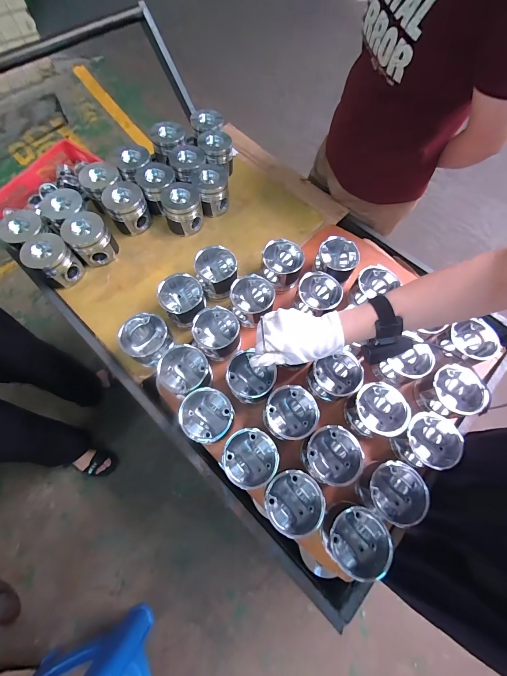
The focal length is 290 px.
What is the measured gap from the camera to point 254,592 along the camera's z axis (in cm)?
102.7

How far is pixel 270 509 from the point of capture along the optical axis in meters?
0.462

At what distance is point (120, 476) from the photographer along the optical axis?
1.101 meters

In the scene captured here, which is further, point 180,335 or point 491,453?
point 180,335

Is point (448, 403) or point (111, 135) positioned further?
point (111, 135)

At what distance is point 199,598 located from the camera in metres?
0.996

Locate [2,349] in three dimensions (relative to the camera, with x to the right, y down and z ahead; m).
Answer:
(-0.577, 0.027, 0.659)

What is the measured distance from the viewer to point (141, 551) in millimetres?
1033

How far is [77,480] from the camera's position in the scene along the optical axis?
1.077 metres

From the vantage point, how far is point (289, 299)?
702 mm

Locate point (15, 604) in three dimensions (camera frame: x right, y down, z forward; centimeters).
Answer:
(-76.5, 85.8, 92.5)

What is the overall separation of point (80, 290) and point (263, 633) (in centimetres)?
123.6

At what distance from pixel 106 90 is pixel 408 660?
3.041 metres

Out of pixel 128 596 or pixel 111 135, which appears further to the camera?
pixel 111 135

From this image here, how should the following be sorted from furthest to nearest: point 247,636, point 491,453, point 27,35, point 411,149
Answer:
point 27,35
point 247,636
point 411,149
point 491,453

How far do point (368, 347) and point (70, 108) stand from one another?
2.271 m

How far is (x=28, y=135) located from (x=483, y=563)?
8.355 ft

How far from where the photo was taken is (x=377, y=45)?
0.537 m

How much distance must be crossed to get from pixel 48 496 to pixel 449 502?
4.188ft

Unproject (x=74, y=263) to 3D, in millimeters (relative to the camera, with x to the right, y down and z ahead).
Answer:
(-418, -173, 672)

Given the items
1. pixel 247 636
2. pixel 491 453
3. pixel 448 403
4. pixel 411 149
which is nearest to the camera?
pixel 491 453

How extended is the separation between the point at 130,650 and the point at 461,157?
155.3 centimetres

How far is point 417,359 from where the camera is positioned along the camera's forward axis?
1.909 feet
